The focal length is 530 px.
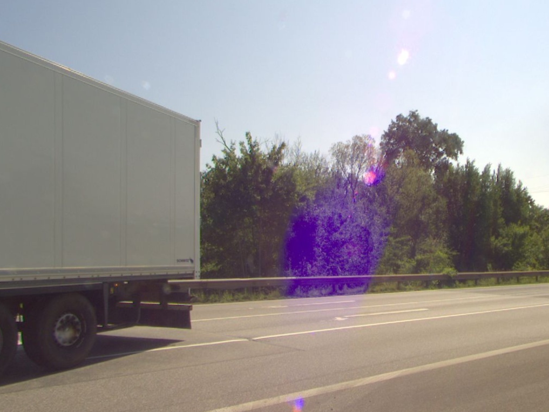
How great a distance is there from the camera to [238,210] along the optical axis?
2437cm

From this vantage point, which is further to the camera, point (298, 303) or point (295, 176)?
point (295, 176)

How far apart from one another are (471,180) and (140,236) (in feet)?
155

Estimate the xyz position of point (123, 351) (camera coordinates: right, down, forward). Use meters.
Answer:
(-2.45, 2.30, 8.80)

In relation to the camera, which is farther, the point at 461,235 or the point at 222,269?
the point at 461,235

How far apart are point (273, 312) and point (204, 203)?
5.55 meters

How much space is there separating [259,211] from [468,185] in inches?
1264

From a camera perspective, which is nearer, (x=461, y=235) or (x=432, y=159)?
(x=461, y=235)

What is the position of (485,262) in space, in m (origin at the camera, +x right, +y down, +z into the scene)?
(19.35, 4.84, 46.60)

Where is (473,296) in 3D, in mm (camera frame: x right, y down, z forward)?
(7979, 3450, 20342)

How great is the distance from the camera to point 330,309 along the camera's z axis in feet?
51.3

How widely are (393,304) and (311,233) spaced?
822 centimetres

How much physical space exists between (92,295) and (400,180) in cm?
4545

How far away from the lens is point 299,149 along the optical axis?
56.2m

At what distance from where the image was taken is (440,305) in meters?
16.9

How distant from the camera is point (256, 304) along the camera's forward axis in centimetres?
1760

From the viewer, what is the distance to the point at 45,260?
729 cm

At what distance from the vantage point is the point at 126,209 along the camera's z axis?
8.62 meters

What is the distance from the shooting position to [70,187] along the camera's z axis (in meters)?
7.70

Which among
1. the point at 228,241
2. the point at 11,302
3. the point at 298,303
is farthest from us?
the point at 228,241

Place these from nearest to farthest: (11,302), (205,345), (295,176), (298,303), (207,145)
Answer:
1. (11,302)
2. (205,345)
3. (207,145)
4. (298,303)
5. (295,176)

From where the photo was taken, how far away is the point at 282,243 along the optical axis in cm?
2525

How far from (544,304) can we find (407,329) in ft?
27.0
